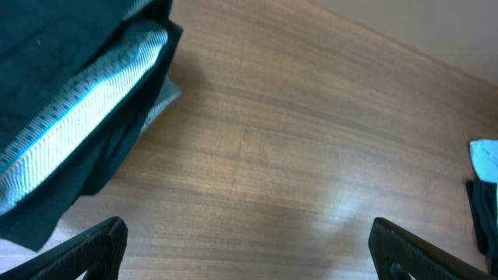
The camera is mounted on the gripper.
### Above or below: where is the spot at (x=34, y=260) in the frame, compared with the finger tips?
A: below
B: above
A: below

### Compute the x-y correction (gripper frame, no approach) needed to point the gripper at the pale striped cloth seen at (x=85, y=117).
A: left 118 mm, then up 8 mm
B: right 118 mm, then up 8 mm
A: left 118 mm, then up 8 mm

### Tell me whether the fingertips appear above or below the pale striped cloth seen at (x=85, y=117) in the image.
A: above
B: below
B: below

